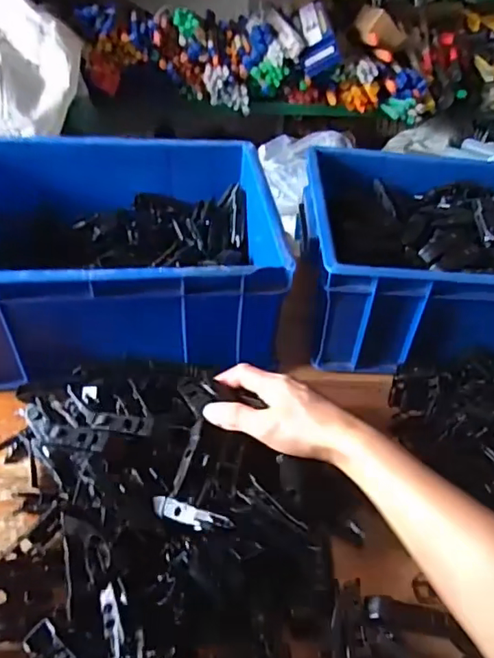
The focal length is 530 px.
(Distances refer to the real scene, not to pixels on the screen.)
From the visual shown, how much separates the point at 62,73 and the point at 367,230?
115.7 cm

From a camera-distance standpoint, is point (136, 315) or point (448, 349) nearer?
point (448, 349)

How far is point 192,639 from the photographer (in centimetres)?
31.2

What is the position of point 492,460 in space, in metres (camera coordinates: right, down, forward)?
(0.208, 0.112, 0.423)

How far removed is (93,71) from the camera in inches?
66.89

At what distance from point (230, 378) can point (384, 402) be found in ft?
0.54

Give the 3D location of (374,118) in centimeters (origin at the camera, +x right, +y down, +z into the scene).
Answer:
(45.7, -72.3, 196.1)

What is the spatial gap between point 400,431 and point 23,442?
1.070ft

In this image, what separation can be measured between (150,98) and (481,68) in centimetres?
111.1

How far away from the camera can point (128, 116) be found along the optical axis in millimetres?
1793

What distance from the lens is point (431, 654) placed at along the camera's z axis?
32.9 cm

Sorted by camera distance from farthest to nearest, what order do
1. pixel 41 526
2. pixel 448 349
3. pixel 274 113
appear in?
pixel 274 113, pixel 448 349, pixel 41 526

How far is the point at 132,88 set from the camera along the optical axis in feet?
5.78

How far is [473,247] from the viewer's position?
0.57 metres

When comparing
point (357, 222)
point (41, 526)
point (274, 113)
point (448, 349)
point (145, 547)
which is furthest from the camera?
point (274, 113)

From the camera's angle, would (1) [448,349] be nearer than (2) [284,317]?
Yes

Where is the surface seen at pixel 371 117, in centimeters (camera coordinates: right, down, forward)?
(44.8, -73.0, 196.6)

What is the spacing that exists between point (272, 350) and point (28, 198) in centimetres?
33.2

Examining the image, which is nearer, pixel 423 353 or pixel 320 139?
pixel 423 353

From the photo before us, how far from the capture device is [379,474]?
0.34 metres

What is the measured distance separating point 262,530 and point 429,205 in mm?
446

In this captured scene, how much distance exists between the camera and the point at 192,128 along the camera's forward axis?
6.240 feet

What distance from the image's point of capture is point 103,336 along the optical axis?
23.76 inches
